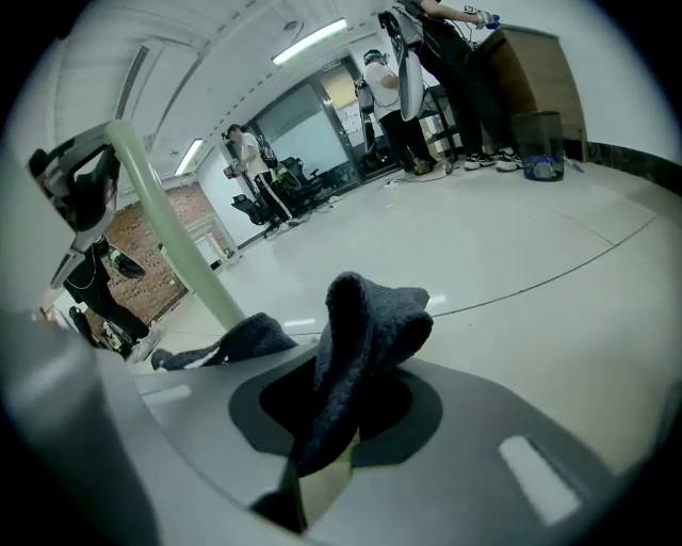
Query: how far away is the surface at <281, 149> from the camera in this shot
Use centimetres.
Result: ~298.1 centimetres
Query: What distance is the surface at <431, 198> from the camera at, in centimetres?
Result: ~63.3 centimetres
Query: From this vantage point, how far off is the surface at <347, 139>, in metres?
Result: ~2.639 metres
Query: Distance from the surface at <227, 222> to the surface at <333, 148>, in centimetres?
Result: ~349.1 centimetres
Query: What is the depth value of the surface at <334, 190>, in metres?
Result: ~3.298 metres
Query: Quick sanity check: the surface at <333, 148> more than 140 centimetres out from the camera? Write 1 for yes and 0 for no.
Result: 1
